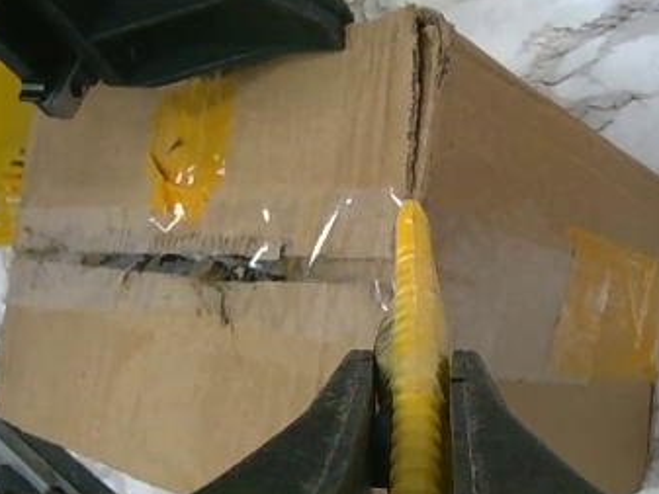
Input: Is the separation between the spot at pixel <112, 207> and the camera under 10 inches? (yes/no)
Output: No.
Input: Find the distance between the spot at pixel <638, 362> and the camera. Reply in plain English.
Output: Approximately 12.1 inches.
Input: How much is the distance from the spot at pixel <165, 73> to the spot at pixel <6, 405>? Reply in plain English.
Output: Just about 7.1 inches.
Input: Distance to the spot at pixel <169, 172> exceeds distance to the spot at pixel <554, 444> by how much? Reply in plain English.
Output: That's about 1.6 inches.
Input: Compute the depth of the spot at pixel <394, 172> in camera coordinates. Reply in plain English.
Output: I'd estimate 8.4 inches.
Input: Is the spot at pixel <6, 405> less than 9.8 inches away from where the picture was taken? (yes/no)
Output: No.
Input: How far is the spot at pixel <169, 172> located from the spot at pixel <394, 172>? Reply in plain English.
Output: roughly 4.6 inches
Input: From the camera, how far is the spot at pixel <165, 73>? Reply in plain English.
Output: Depth: 10.6 inches.
